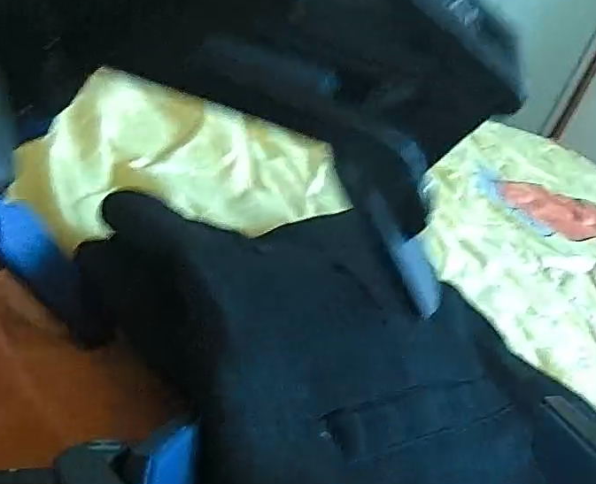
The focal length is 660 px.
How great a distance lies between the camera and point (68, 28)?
139 millimetres

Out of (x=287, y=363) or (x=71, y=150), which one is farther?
(x=71, y=150)

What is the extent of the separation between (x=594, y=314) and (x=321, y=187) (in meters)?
0.195

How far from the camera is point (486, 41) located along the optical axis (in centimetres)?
12.9

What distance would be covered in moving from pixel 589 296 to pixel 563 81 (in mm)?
1285

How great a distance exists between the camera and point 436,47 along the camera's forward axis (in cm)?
13.2

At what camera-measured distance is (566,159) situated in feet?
2.474

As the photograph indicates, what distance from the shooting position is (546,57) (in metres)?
1.427

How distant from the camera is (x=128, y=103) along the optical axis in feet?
1.109

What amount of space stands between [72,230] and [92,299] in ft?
0.138

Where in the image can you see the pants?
(318,353)

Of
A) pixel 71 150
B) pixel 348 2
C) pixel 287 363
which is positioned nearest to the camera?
pixel 348 2

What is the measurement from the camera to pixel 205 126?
1.195ft

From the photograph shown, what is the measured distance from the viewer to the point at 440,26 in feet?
0.414

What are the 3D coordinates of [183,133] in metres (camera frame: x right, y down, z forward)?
(-0.061, -0.058, 0.347)

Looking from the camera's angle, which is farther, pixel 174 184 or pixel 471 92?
pixel 174 184

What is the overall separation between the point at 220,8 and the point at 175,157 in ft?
0.646

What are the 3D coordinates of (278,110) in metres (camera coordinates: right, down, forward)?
(-0.005, -0.031, 0.156)
